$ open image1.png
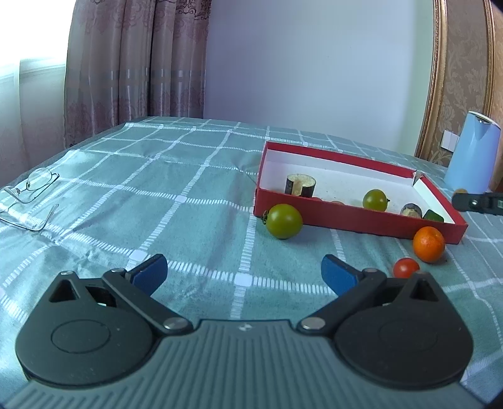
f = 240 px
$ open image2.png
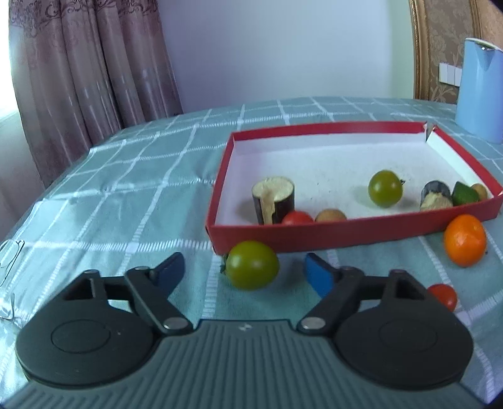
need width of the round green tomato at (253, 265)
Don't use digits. thirty-four millimetres
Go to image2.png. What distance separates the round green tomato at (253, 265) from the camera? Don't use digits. one hundred forty-one millimetres
